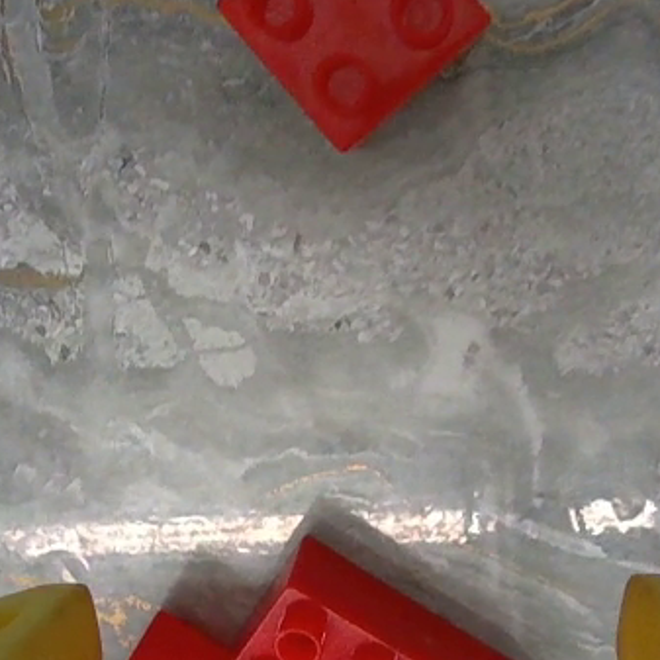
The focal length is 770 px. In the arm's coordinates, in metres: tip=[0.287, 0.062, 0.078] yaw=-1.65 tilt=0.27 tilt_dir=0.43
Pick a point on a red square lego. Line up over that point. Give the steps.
Red square lego: pixel (353, 0)
Spot straight below the gripper: (398, 435)
Offset right in the image ≈ -0.004 m
Offset up in the image ≈ 0.079 m
Image right, in the arm's axes = (cos(yaw), sin(yaw)) = (cos(-1.65), sin(-1.65)) = (-0.079, -0.997)
Image up, in the arm's axes = (-sin(yaw), cos(yaw)) = (0.997, -0.079)
Move = offset right × image right + offset up × image up = -0.004 × (-0.079, -0.997) + 0.079 × (0.997, -0.079) = (0.079, -0.002) m
Target = tip + move = (0.287, 0.062) + (0.079, -0.002) = (0.366, 0.060) m
Distance to move = √(0.079² + (-0.002)²) = 0.079 m
Lined up before the move (within 0.02 m)? 0.079 ≥ 0.02, so no
